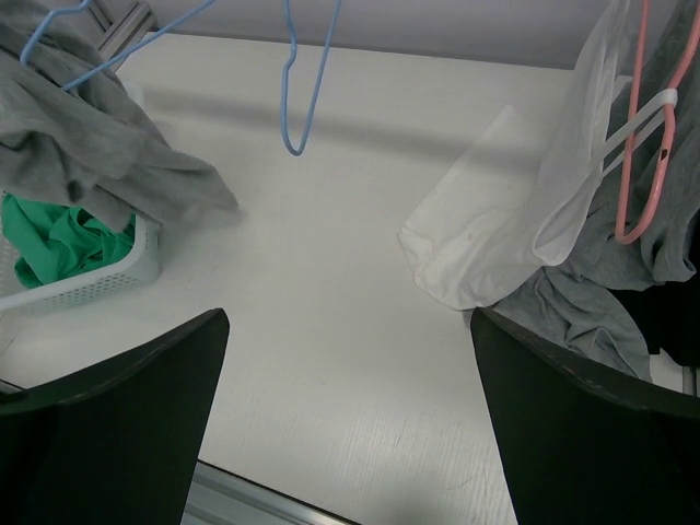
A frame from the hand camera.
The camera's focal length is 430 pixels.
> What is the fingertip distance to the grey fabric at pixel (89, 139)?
I estimate 32.6 centimetres.
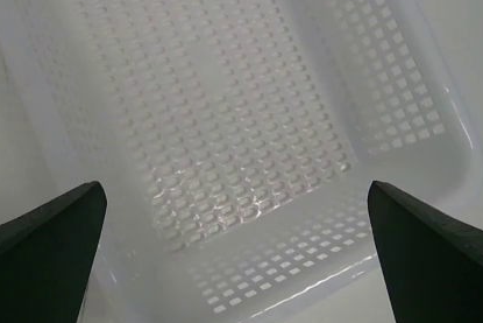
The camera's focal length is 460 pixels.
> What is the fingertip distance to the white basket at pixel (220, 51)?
I estimate 25.7 centimetres.
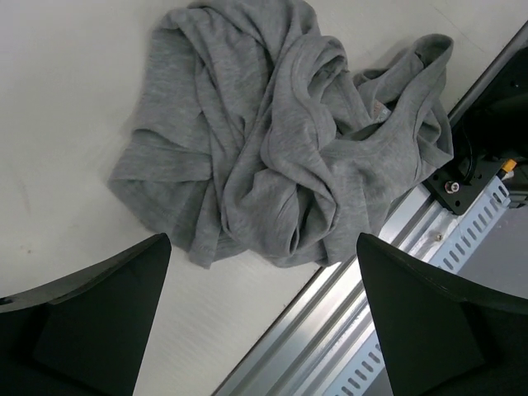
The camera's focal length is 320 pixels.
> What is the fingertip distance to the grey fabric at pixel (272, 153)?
I estimate 9.0 centimetres.
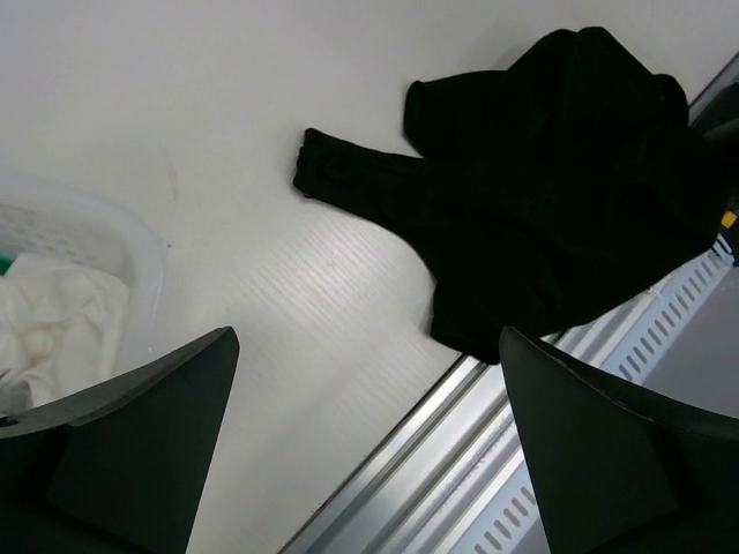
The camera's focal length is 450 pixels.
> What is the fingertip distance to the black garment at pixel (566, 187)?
I estimate 23.3 centimetres.
